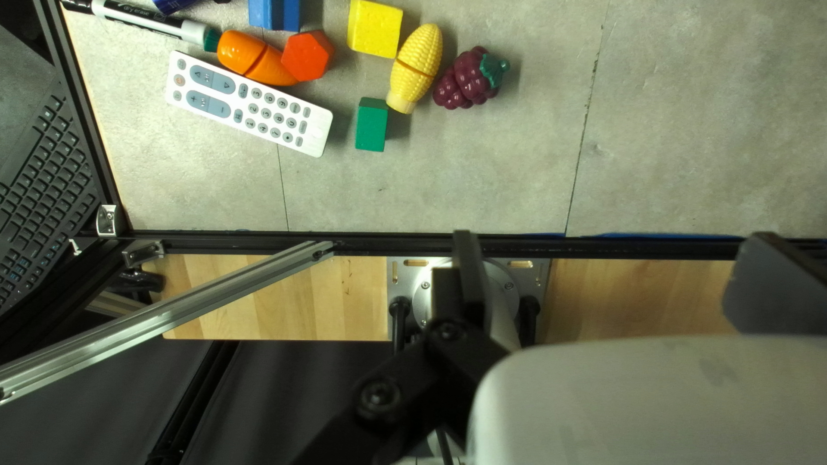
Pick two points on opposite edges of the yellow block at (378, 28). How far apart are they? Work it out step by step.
Physical size ≈ 4.5 cm
Opposite edges: (348, 24), (399, 32)
Apparent size = √((399 − 348)² + (32 − 24)²) = 52 px
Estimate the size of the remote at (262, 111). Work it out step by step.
Physical size ≈ 14.9 cm
Opposite edges: (168, 75), (327, 136)
Apparent size = √((327 − 168)² + (136 − 75)²) = 170 px
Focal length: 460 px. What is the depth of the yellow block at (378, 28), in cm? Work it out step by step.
Distance from the camera = focal length × physical size ÷ apparent size = 460 × 4.5 ÷ 52 = 39.8 cm
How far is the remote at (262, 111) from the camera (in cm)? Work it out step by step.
Distance from the camera = focal length × physical size ÷ apparent size = 460 × 14.9 ÷ 170 = 40.3 cm
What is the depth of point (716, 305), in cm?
56.3
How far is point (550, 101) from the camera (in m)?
0.443
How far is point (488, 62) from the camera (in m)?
0.387
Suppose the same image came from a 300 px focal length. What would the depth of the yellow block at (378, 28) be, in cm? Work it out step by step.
Distance from the camera = focal length × physical size ÷ apparent size = 300 × 4.5 ÷ 52 = 26.0 cm
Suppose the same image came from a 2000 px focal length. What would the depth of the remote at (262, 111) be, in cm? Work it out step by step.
Distance from the camera = focal length × physical size ÷ apparent size = 2000 × 14.9 ÷ 170 = 175.3 cm
